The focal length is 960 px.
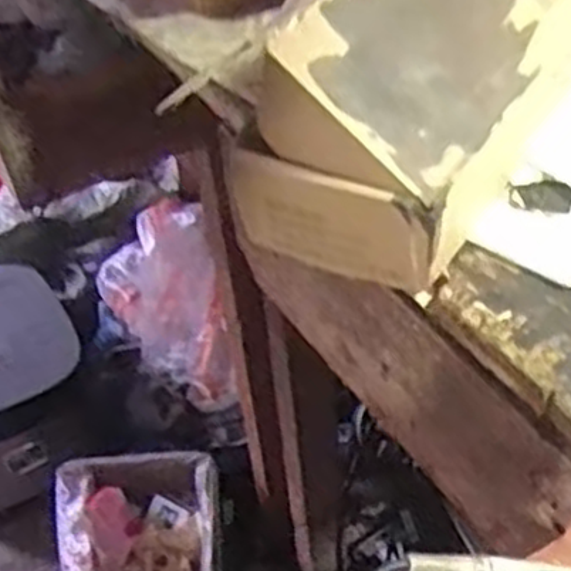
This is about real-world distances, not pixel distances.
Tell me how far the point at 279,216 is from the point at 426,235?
78 millimetres

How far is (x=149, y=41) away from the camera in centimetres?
66.3

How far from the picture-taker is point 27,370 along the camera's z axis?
4.026 ft

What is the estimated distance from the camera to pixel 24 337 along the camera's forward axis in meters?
1.314

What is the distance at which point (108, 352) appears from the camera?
1.441 m

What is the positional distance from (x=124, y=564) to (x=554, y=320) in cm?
82.8

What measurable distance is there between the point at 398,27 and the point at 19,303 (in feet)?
3.220

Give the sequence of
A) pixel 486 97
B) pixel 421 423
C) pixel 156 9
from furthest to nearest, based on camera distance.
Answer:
pixel 156 9 > pixel 421 423 > pixel 486 97

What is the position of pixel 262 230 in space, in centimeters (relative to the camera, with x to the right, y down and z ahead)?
(-1.0, -2.5, 46.8)

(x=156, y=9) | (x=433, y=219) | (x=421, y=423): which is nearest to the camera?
(x=433, y=219)

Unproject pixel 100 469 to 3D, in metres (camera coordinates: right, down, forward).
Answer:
(-0.221, 0.223, 1.172)

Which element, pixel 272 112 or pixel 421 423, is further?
pixel 421 423

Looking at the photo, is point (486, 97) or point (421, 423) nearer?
point (486, 97)

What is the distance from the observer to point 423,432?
1.928ft

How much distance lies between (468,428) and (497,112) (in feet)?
0.596

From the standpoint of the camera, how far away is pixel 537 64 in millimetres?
490

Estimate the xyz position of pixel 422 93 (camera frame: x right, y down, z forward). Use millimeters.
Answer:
(63, -87, 447)

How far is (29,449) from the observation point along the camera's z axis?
4.138 feet

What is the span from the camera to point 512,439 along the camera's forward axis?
492 mm

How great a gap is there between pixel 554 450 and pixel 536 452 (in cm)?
1.5

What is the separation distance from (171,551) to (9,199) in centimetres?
65.4

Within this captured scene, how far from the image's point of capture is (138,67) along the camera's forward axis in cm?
70.8

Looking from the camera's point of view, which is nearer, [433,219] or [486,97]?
[433,219]
